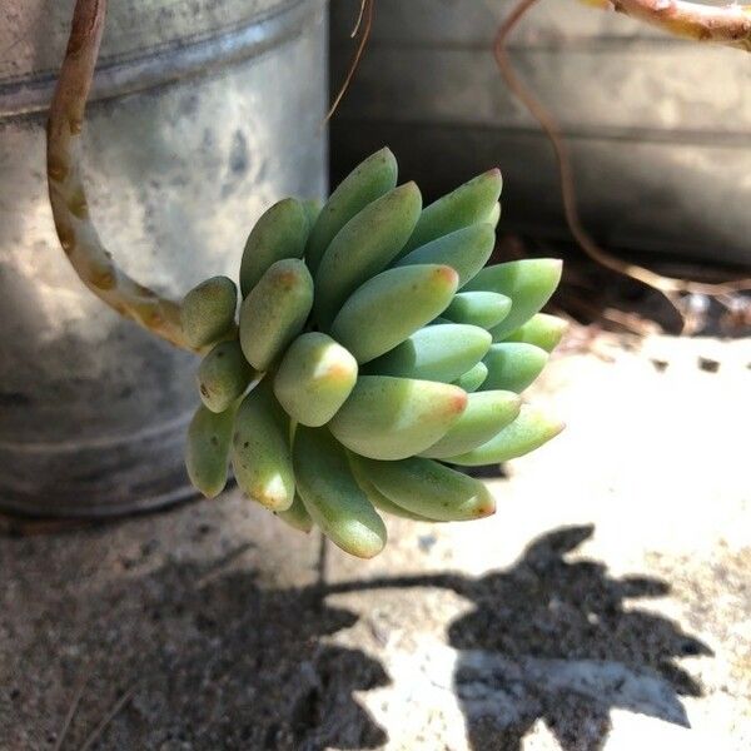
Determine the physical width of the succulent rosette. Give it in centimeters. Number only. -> 7.0
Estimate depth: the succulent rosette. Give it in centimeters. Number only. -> 22.7
